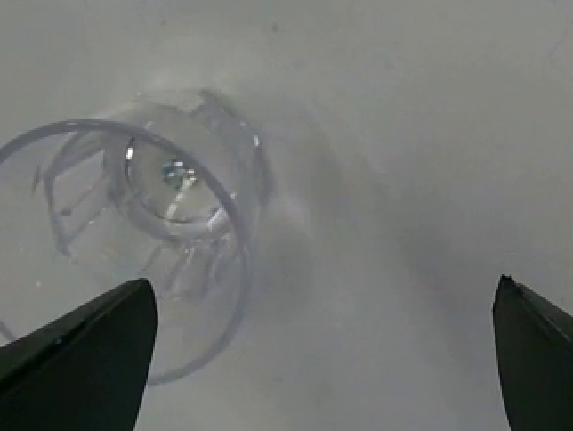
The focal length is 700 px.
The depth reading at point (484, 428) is 31.7 centimetres.
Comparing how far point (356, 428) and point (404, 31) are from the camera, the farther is point (356, 428).
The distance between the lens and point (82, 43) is 27.1 centimetres.
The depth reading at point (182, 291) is 30.6 centimetres.
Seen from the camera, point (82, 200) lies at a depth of 29.5 centimetres.
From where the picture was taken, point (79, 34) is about 26.9 centimetres away.
